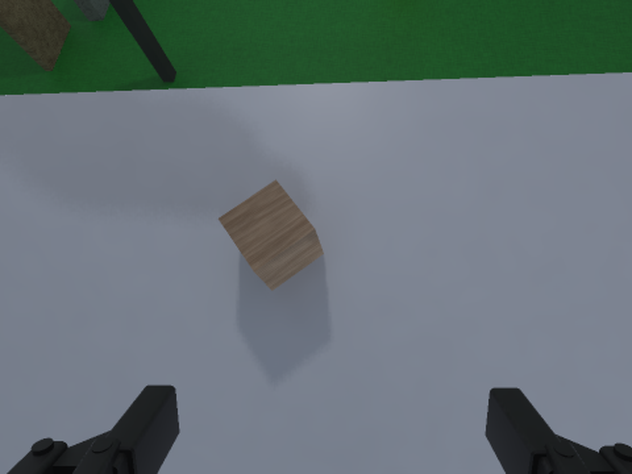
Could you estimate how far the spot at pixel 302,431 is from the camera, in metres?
around 0.253 metres

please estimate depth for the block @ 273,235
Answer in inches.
around 10.1 inches

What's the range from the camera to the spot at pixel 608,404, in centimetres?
around 23.4 centimetres

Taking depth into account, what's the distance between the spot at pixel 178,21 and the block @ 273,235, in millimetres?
around 1854 millimetres

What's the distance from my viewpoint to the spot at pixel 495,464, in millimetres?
around 231 millimetres

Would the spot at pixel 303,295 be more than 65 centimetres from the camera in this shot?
nope

